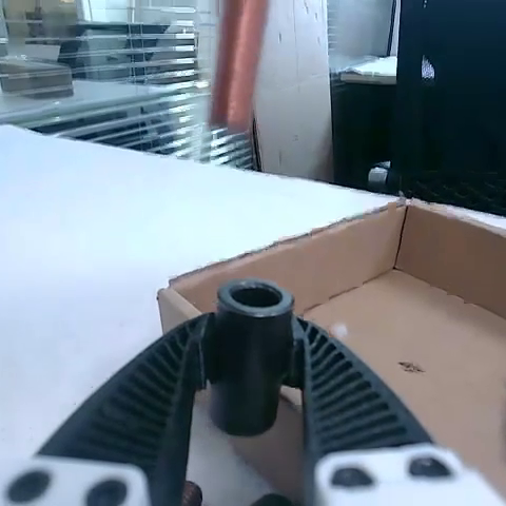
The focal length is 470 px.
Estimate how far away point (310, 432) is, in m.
0.09
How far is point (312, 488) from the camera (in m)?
0.07
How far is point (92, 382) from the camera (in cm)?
19.2
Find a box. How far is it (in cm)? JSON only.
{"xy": [451, 265], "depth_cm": 23.1}
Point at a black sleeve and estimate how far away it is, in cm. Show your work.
Pixel: (253, 353)
Endpoints: (246, 436), (251, 280)
Span in the image = sqrt((251 - 246)^2 + (436 - 280)^2) = 156 px
Physical span: about 3.9 cm
Distance from the camera = focal length * physical span / span in the image = 470 * 3.9 / 156 = 11.8 cm
